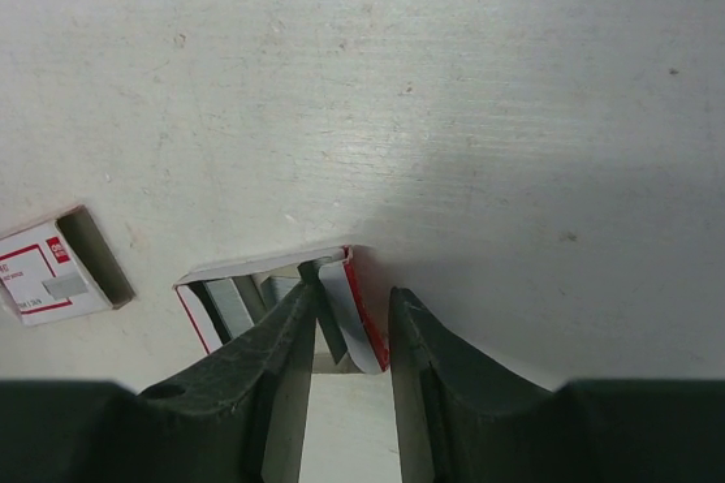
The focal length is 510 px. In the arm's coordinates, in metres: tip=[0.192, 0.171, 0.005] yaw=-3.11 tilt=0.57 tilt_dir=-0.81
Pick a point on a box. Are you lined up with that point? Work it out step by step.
Box: pixel (54, 270)
Going straight down, the gripper lands at: (351, 297)
Offset right in the image ≈ -0.123 m
Offset up in the image ≈ -0.016 m (as if seen from straight overhead; perspective puts the point's pixel above the landing spot)
Image right, in the arm's axes = (cos(yaw), sin(yaw)) = (cos(-3.11), sin(-3.11)) = (-1.000, -0.032)
Image up, in the arm's axes = (-sin(yaw), cos(yaw)) = (0.032, -1.000)
Move = offset right * image right + offset up * image up = -0.123 * (-1.000, -0.032) + (-0.016) * (0.032, -1.000) = (0.122, 0.020) m
Goal = tip + move = (0.192, 0.171) + (0.122, 0.020) = (0.314, 0.191) m
Distance to move = sqrt(0.122^2 + 0.020^2) = 0.124 m
Lined up (within 0.02 m)? 0.124 >= 0.02, so no
